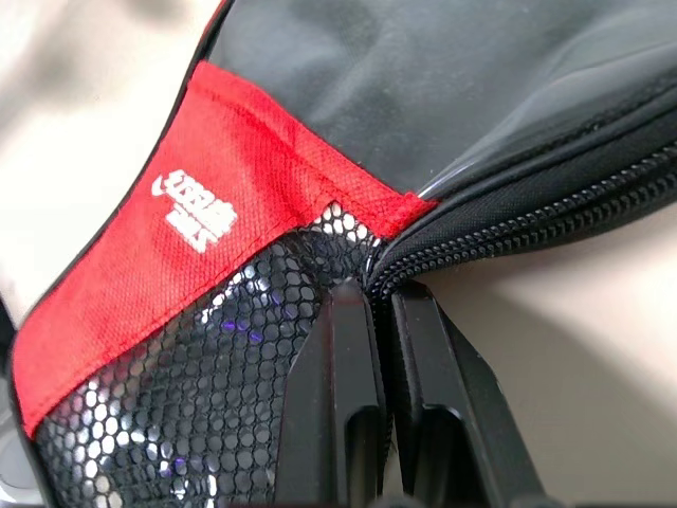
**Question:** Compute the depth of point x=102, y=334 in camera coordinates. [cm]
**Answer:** about 11.8 centimetres

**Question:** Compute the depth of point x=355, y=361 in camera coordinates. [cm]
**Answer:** about 6.6 centimetres

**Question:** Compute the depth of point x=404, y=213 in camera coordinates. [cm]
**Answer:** about 9.1 centimetres

